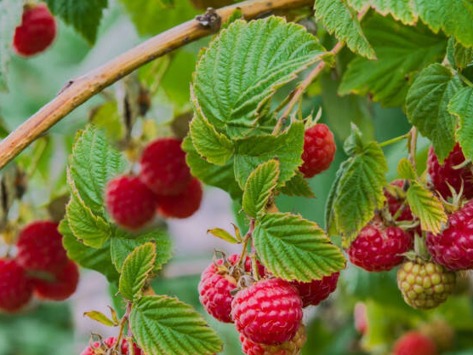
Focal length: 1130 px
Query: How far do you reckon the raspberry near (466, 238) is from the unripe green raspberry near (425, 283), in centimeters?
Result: Straight line: 2 cm.
